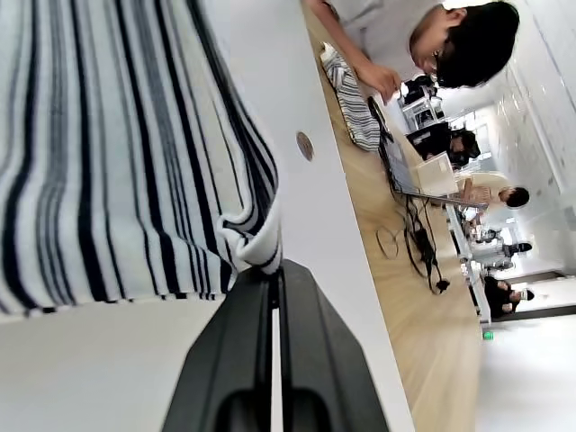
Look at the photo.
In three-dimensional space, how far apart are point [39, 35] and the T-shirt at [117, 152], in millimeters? 76 millimeters
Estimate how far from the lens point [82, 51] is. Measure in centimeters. 16.1 centimeters
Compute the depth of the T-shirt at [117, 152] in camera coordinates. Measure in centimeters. 16.0 centimeters
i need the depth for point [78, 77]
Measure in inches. 6.2 inches
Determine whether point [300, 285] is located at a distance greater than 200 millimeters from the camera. no
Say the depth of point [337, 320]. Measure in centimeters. 6.8 centimeters
